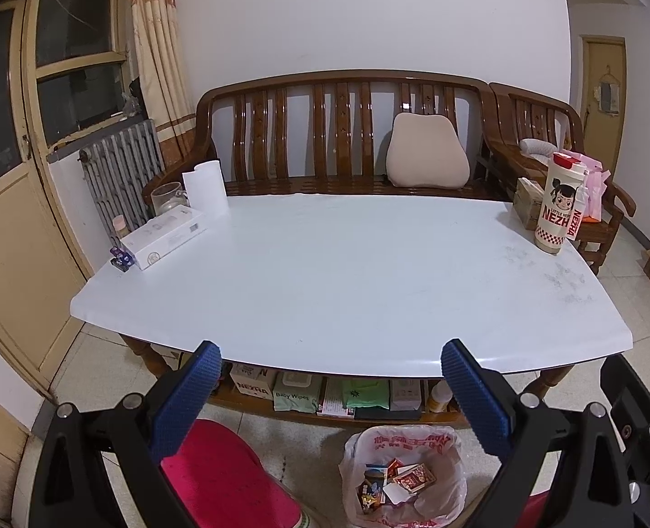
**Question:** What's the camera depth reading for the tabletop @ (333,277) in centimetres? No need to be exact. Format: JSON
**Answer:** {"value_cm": 43}

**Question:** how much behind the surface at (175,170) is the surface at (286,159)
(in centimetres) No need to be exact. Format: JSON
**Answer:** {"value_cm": 34}

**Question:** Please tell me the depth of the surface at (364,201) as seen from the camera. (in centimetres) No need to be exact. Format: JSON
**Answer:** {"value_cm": 64}

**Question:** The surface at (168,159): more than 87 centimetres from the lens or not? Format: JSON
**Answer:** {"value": true}

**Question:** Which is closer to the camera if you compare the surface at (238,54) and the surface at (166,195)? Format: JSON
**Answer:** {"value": "surface at (166,195)"}

